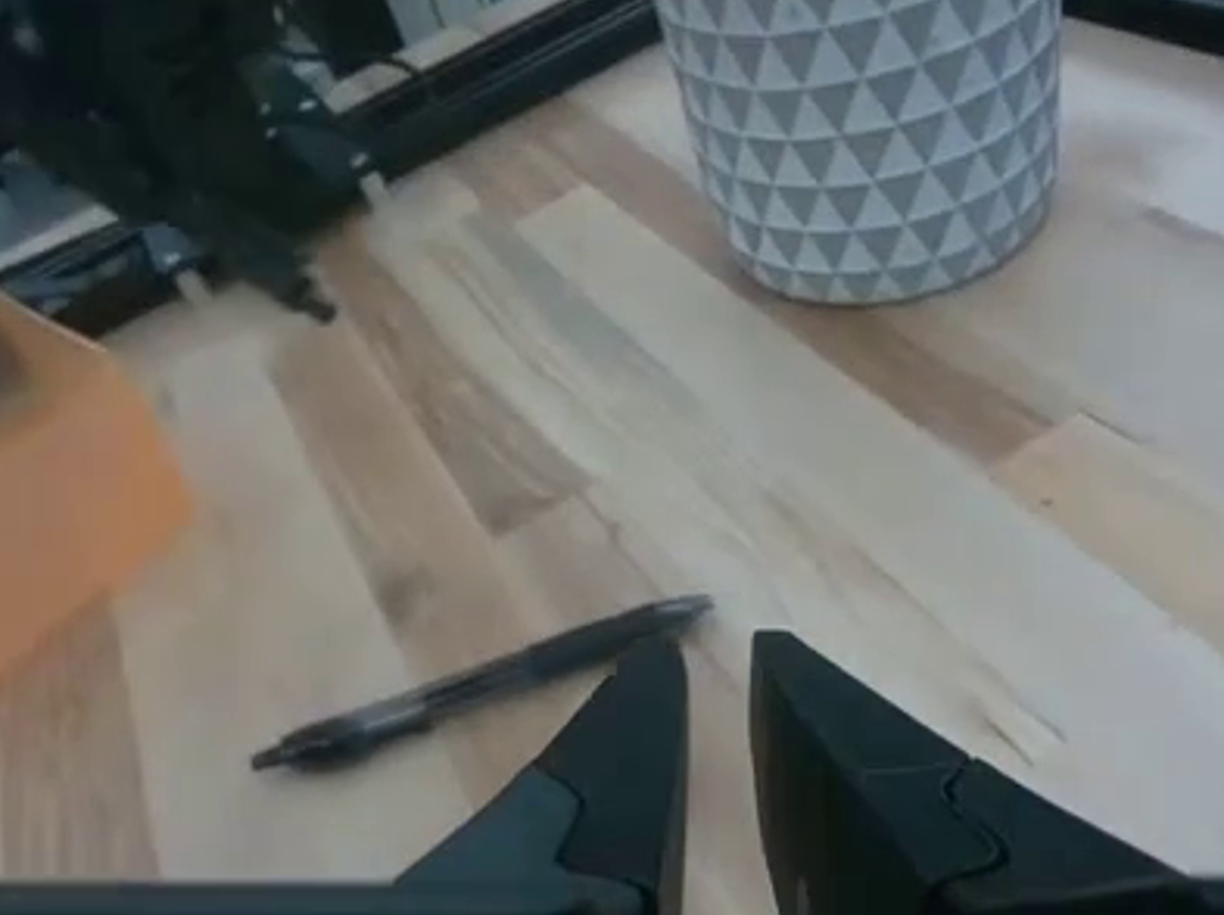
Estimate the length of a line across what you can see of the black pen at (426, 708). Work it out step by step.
True span ≈ 14.1 cm
Opposite edges: (261, 768), (712, 605)
Span in the image = √((712 - 261)² + (768 - 605)²) = 480 px
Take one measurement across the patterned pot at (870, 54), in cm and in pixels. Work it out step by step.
True span ≈ 12.1 cm
Opposite edges: (693, 135), (1056, 100)
Span in the image = √((1056 - 693)² + (135 - 100)²) = 365 px
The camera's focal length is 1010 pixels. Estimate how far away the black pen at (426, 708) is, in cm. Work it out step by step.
Depth = focal length · true span / span in the image = 1010 · 14.1 / 480 = 29.7 cm
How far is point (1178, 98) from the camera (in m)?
0.406
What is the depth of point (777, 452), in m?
0.333
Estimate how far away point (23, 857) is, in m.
0.306
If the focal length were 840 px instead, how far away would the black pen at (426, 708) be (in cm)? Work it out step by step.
Depth = focal length · true span / span in the image = 840 · 14.1 / 480 = 24.7 cm
